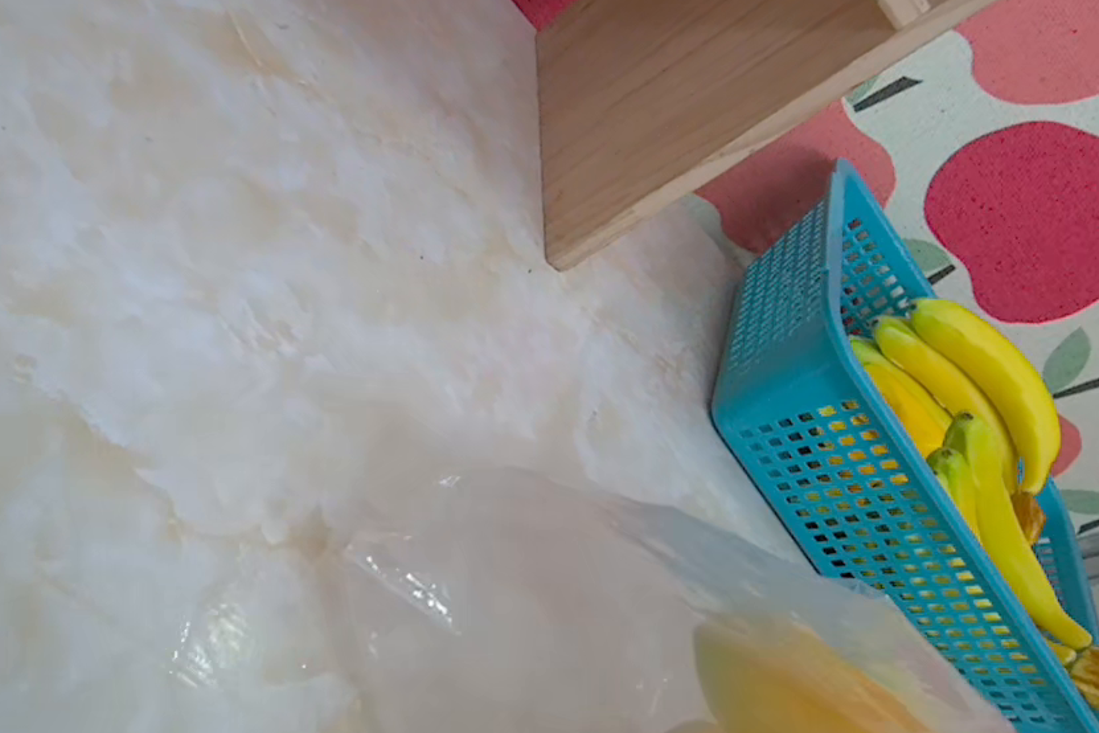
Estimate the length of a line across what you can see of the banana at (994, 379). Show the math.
Actual span ≈ 14.2 cm
Edge pixels: (938, 297), (1051, 462)
Span in pixels = sqrt((1051 - 938)^2 + (462 - 297)^2) = 200 px
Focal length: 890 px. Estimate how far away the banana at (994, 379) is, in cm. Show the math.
Depth = focal length * actual span / span in pixels = 890 * 14.2 / 200 = 63.2 cm
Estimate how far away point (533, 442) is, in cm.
42.5
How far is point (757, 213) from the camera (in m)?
0.738
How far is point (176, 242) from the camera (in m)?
0.317
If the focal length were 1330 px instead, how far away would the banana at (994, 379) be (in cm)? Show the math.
Depth = focal length * actual span / span in pixels = 1330 * 14.2 / 200 = 94.4 cm
